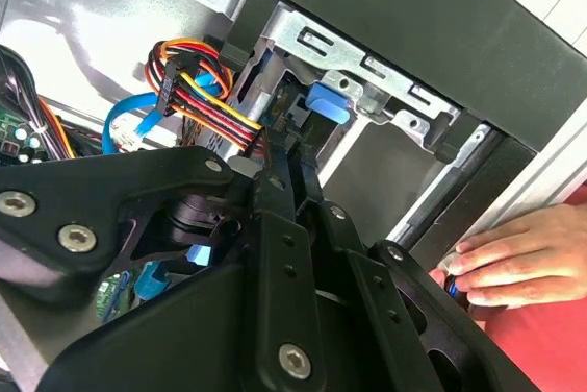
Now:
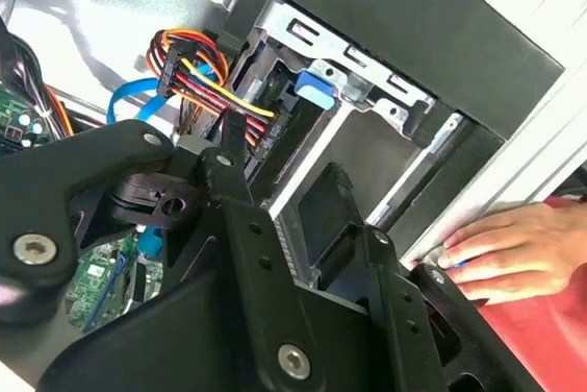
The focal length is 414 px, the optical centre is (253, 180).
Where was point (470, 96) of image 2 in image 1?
[499, 106]
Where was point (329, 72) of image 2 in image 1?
[343, 83]
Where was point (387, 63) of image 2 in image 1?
[407, 72]
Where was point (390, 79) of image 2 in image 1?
[411, 90]
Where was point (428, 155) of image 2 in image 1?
[452, 170]
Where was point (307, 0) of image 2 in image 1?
[319, 7]
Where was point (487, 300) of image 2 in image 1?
[506, 307]
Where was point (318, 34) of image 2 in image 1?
[333, 44]
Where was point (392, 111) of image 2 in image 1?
[413, 123]
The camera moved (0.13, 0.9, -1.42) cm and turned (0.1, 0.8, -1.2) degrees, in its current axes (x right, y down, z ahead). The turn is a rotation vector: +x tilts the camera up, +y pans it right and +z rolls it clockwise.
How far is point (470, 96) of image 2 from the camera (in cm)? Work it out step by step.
Same point in image 1: (499, 106)
Lens distortion: small
Without the rotation = (499, 106) rotated by (-0.1, -0.8, 1.2) degrees = (493, 112)
Parallax in x = 493 - 470 = 23 px
Pixels from centre = 493 - 253 = 240 px
Depth = (focal length * move right - pixels from centre * move ahead) / parallax = (414 * 0.13 - 240 * (-1.42)) / 23 = (53.82 - (-340.8)) / 23 = 394.62 / 23 = 17.2 cm
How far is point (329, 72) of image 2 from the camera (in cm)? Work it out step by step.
Same point in image 1: (343, 83)
Lens distortion: small
Without the rotation = (343, 83) rotated by (-0.1, -0.8, 1.2) degrees = (339, 86)
Parallax in y = 86 - 72 = 14 px
Pixels from centre = 86 - 180 = -94 px
Depth = (focal length * move down - pixels from centre * move ahead) / parallax = (414 * 0.9 - (-94) * (-1.42)) / 14 = (372.6 - 133.48) / 14 = 239.12 / 14 = 17.1 cm
